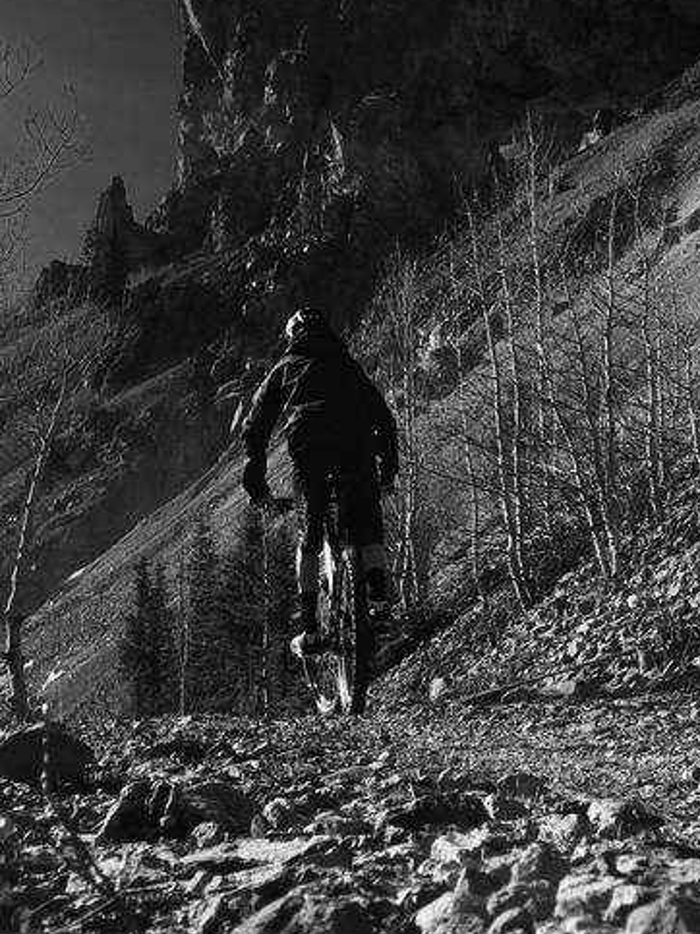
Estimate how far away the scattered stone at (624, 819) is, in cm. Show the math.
Edge pixels: (587, 818), (662, 819)
True size ≈ 19.2 cm
Apparent size = √((662 − 587)² + (819 − 818)²) = 75 px
Focal length ≈ 970 px
Distance = focal length × true size ÷ apparent size = 970 × 19.2 ÷ 75 = 248.3 cm
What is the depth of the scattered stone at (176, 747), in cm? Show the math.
Edge pixels: (148, 748), (206, 750)
True size ≈ 29.6 cm
Apparent size = √((206 − 148)² + (750 − 748)²) = 58 px
Distance = focal length × true size ÷ apparent size = 970 × 29.6 ÷ 58 = 495.0 cm
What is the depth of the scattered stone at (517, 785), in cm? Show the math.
Edge pixels: (496, 782), (544, 788)
True size ≈ 15.5 cm
Apparent size = √((544 − 496)² + (788 − 782)²) = 48 px
Distance = focal length × true size ÷ apparent size = 970 × 15.5 ÷ 48 = 313.2 cm
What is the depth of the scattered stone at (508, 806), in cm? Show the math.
Edge pixels: (483, 804), (528, 810)
True size ≈ 12.7 cm
Apparent size = √((528 − 483)² + (810 − 804)²) = 45 px
Distance = focal length × true size ÷ apparent size = 970 × 12.7 ÷ 45 = 273.8 cm
